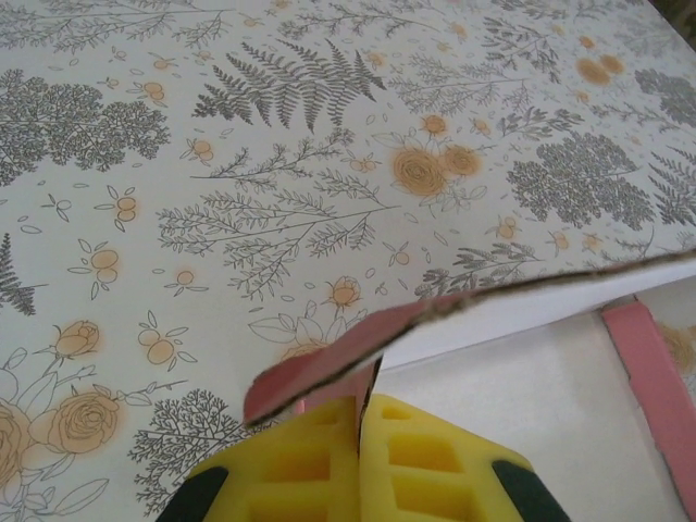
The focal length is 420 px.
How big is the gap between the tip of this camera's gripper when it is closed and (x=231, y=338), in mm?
147

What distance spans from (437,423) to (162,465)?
0.165 metres

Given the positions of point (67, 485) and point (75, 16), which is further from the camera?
point (75, 16)

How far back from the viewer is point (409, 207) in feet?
0.978

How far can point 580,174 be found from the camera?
36.5cm

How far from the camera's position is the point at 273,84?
32.1 cm

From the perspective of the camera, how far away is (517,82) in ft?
1.332

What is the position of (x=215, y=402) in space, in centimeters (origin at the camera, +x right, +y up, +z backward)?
(-6.7, -7.0, -20.9)

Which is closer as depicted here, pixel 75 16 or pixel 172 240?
pixel 172 240

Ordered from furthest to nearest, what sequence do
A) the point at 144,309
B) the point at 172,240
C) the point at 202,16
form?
1. the point at 202,16
2. the point at 172,240
3. the point at 144,309

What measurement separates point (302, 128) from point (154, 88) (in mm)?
104

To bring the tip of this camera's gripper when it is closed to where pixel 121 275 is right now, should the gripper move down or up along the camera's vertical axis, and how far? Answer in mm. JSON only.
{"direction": "up", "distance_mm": 27}

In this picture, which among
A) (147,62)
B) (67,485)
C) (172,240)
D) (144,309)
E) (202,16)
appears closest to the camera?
(67,485)

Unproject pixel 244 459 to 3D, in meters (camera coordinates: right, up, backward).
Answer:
(-0.017, -0.031, -0.066)

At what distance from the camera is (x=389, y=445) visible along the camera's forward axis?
0.071 m

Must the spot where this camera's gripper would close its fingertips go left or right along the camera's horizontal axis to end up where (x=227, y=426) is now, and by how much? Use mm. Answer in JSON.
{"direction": "left", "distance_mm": 62}

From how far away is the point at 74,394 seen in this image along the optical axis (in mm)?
195

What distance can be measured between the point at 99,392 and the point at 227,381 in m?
0.058

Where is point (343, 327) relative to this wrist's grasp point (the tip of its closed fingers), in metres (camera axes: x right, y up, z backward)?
(-0.007, -0.004, -0.150)

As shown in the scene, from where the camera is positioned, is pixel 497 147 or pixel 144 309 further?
pixel 497 147

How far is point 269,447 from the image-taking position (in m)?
0.071

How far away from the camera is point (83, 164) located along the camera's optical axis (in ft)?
0.819

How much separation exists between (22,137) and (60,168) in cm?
3.1

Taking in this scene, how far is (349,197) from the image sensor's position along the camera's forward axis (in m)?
0.289

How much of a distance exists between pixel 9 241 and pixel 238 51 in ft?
0.684

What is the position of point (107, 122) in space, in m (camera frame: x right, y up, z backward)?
(-0.156, 0.089, -0.267)

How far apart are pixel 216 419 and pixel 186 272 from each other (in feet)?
0.267
